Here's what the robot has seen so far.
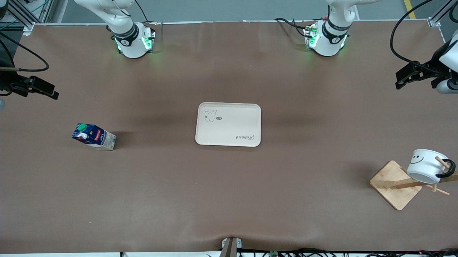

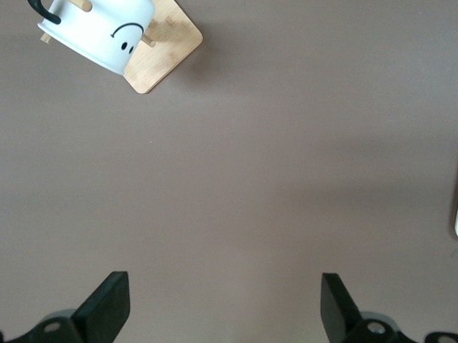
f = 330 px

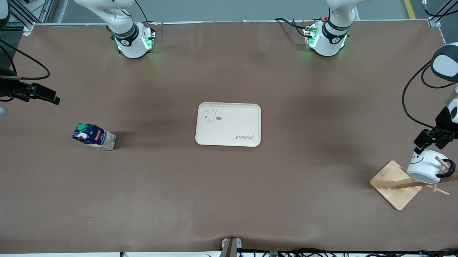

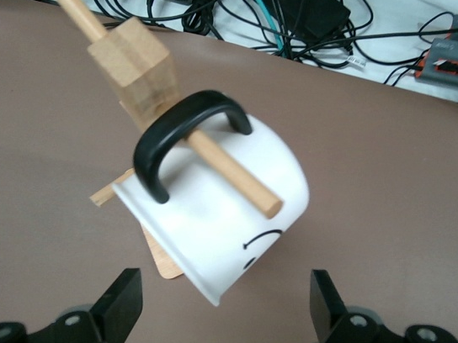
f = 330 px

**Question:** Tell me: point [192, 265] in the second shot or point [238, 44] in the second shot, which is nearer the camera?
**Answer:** Point [238, 44] in the second shot

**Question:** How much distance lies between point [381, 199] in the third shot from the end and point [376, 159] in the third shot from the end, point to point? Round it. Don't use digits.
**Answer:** Eight centimetres

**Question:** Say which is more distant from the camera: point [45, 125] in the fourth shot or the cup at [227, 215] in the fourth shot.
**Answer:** Point [45, 125] in the fourth shot

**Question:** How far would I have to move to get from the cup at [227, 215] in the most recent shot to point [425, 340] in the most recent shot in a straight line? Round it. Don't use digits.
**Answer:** Ten centimetres

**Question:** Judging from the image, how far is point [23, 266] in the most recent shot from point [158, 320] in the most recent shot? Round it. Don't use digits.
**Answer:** Nineteen centimetres

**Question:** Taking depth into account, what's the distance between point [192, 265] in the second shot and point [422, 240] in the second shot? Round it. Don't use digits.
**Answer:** Forty-six centimetres

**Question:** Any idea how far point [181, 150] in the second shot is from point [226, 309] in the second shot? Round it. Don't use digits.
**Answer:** Thirty-five centimetres

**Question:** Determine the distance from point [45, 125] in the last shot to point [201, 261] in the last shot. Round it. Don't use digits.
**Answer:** Forty-three centimetres

